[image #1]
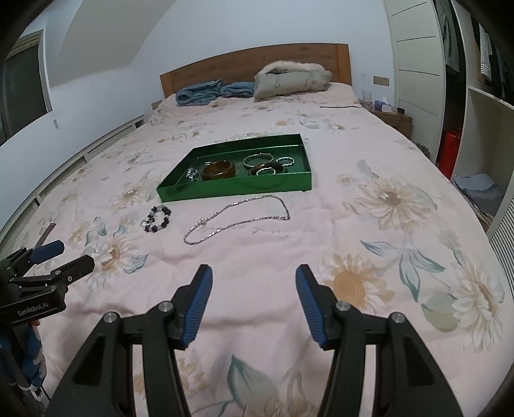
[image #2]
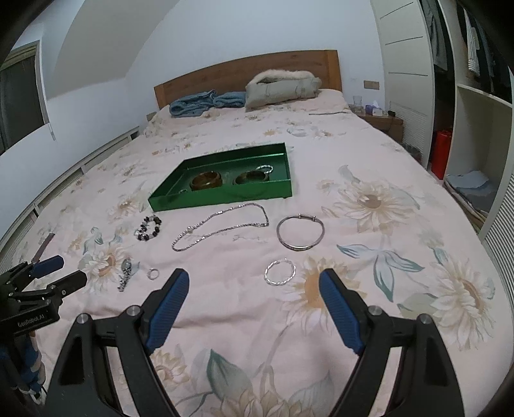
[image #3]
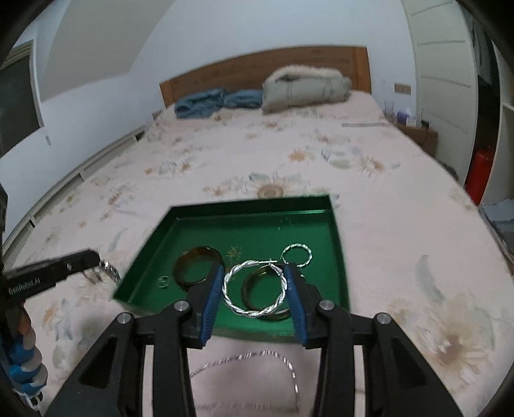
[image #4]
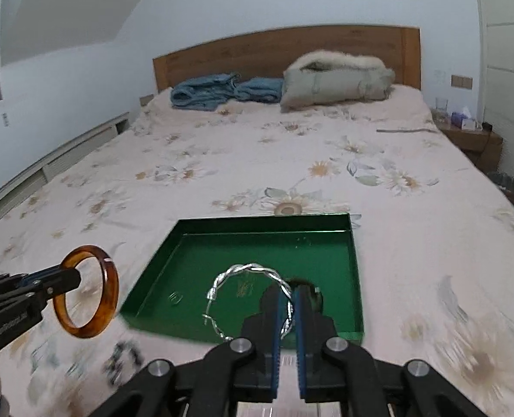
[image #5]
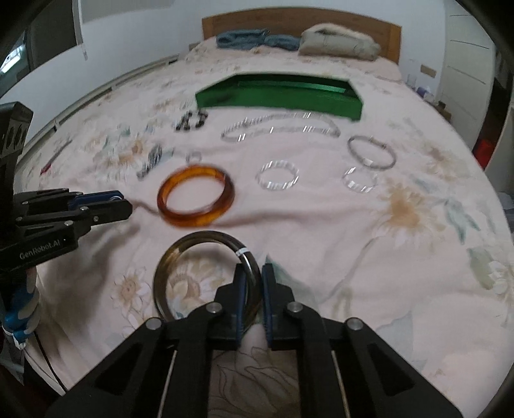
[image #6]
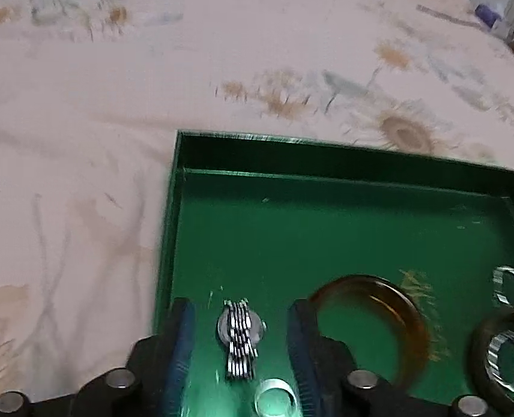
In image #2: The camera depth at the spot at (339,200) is 30.4 cm.
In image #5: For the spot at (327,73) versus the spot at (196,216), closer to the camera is the spot at (196,216).
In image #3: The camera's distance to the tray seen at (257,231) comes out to 31.1 cm.
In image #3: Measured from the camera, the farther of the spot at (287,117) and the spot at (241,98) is the spot at (241,98).
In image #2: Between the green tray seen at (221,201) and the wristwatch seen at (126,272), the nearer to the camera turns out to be the wristwatch.
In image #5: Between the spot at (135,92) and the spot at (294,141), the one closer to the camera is the spot at (294,141).
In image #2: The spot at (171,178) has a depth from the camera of 47.4 cm.
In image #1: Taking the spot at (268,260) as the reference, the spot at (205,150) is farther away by 29.1 cm.
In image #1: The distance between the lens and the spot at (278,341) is 15.3 cm.
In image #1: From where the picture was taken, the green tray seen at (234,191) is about 34.2 cm away.
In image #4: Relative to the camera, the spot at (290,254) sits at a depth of 38.7 cm.
